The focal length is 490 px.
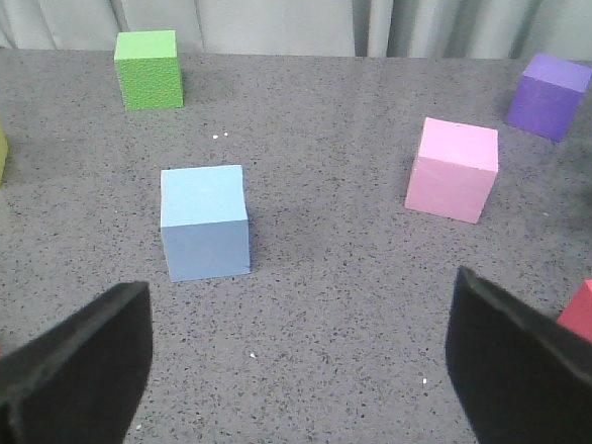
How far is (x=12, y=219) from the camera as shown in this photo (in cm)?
41.6

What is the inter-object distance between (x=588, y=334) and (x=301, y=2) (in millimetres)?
472

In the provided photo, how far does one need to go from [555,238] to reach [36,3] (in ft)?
2.027

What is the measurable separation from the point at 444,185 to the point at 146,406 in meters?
0.274

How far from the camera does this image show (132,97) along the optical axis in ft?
1.714

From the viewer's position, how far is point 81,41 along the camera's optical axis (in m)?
0.617

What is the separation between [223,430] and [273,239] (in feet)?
0.509

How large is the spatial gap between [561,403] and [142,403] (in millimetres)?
284

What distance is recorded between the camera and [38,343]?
77 mm

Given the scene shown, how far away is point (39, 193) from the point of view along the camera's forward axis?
1.438 feet

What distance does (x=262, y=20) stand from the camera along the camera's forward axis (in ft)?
2.005

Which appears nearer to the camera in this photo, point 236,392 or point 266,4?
point 236,392

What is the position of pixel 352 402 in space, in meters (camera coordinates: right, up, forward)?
(0.035, -0.112, 0.317)

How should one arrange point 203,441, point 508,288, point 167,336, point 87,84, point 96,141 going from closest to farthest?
1. point 203,441
2. point 167,336
3. point 508,288
4. point 96,141
5. point 87,84

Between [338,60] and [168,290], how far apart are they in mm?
398

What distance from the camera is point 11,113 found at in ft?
1.715

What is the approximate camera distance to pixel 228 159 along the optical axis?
0.482 m

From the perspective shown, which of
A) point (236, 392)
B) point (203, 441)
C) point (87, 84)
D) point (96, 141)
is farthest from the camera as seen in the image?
point (87, 84)

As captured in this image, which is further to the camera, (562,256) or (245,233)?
(562,256)

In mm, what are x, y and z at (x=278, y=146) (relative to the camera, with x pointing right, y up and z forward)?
(-18, 77, 499)

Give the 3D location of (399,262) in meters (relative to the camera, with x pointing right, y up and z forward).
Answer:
(0.083, -0.032, 0.397)

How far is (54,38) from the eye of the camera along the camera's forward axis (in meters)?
0.615
